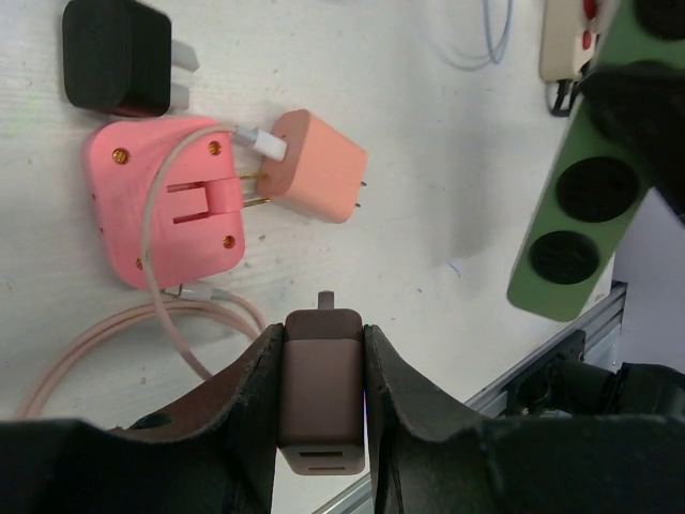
After the wrist spins the camera half a turn around its viewing axis, where would the green socket strip be relative to the beige adapter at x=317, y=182: right or left?
left
Which image direction, right or left, takes a centred tool away from the green socket strip?
left
Sliding the beige adapter straight sideways in the image until it meets the pink plug, which direction would it travel: right or left?
left
